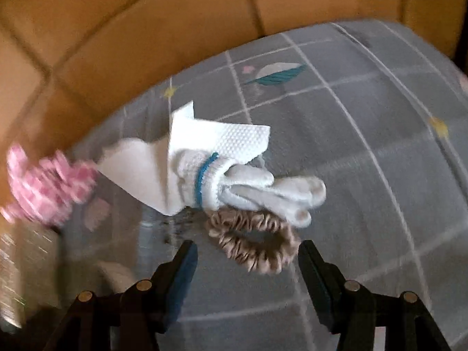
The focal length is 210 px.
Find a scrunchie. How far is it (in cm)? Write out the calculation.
Position in the image: (269, 262)
Edges: (245, 266), (257, 211)
Size in pixels = √((257 − 245)² + (266 − 211)²) = 56 px
True size ≈ 4.5 cm
Depth = focal length × true size / size in pixels = 210 × 4.5 / 56 = 16.9 cm
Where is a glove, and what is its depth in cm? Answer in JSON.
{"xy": [252, 188], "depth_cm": 16.4}
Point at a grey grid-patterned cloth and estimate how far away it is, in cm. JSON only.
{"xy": [390, 188], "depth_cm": 16.3}
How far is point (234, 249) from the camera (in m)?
0.166
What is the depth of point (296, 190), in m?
0.169
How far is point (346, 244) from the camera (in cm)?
15.7
